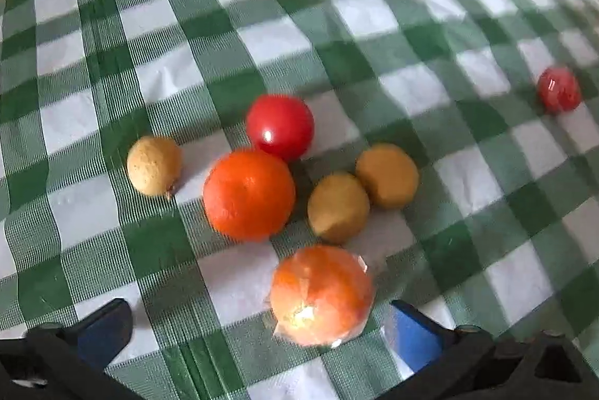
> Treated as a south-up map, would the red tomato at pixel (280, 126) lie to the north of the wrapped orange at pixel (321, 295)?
no
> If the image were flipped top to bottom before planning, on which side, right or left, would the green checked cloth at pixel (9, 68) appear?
left
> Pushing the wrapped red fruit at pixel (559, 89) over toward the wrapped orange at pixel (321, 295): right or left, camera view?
left
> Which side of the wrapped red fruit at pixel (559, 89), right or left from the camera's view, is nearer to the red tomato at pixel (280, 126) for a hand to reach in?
left
